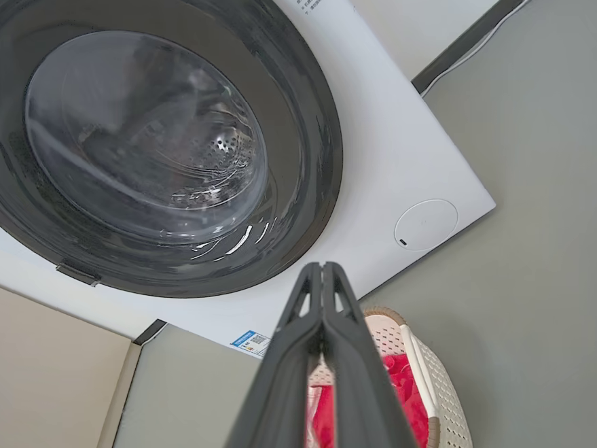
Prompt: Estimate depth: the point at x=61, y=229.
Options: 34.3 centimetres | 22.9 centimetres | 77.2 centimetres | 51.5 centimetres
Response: 51.5 centimetres

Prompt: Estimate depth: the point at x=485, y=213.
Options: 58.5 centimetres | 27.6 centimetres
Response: 58.5 centimetres

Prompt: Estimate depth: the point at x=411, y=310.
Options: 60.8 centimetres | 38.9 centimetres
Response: 60.8 centimetres

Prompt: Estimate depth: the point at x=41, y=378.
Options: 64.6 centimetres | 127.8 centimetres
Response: 127.8 centimetres

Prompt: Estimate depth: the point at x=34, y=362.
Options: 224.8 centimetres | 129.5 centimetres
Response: 129.5 centimetres

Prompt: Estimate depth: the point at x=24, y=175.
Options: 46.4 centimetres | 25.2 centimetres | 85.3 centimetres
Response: 46.4 centimetres

